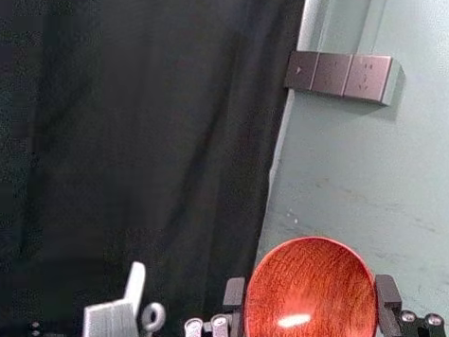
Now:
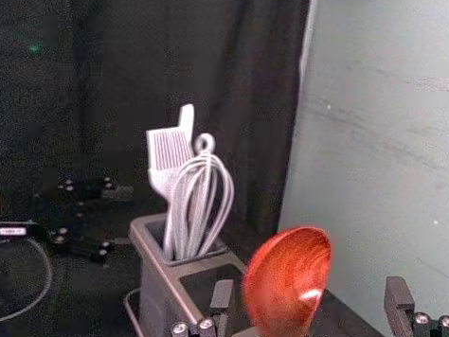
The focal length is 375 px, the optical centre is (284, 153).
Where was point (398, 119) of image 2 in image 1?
[366, 242]
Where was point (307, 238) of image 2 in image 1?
moved
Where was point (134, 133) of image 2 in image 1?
[84, 237]
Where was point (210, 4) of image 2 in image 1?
[183, 114]
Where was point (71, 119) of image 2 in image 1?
[14, 224]
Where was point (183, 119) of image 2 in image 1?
[132, 285]
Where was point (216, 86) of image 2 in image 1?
[181, 193]
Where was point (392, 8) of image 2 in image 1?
[361, 133]
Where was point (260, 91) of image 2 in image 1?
[226, 200]
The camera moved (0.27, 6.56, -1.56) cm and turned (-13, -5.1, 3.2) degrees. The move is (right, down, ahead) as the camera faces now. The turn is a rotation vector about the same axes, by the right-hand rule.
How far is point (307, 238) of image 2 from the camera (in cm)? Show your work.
In image 1: it moved, so can't triangulate
Depth ≈ 22.3 cm
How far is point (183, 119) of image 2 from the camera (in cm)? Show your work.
In image 1: (132, 285)
Lens distortion: small
With the camera's turn undone = (132, 285) rotated by (13, 5.1, -3.2) degrees = (181, 199)
Shift in y = 199 − 119 = 80 px
Pixels from centre = 199 − 153 = 46 px
Depth = (focal length × move down − pixels from centre × move ahead) ÷ shift = (375 × 6.56 − 46 × (-1.56)) ÷ 80 = (2460 − (-71.76)) ÷ 80 = 2531.76 ÷ 80 = 31.6 cm
